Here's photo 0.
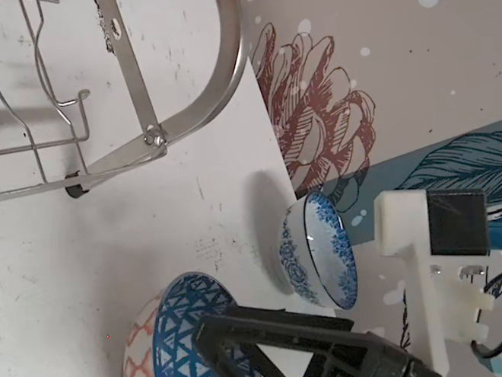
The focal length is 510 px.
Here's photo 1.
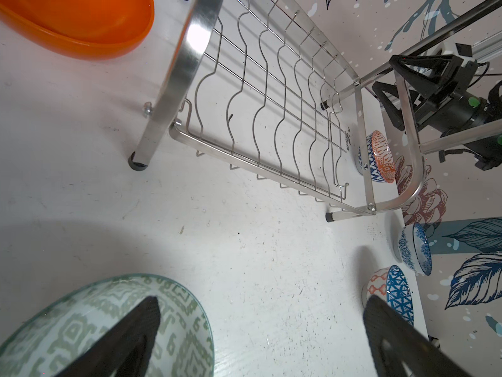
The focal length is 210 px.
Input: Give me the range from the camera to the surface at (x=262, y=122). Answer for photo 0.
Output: I'd estimate 66.5 centimetres.
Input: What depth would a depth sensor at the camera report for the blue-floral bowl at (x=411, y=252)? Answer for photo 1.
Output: Its depth is about 47.2 centimetres.
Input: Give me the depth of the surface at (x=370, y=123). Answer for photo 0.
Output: 71.7 centimetres.
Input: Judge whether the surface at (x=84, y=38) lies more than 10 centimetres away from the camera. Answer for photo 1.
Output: yes
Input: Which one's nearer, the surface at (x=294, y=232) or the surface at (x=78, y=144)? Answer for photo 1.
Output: The surface at (x=78, y=144), it seems.
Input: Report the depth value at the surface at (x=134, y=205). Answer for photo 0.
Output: About 38.8 centimetres from the camera.
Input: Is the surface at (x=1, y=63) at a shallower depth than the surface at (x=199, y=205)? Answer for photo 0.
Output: yes
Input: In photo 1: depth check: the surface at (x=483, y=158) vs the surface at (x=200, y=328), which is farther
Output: The farther one is the surface at (x=483, y=158).
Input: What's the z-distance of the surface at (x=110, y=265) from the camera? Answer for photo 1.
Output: It's 17.5 centimetres away.
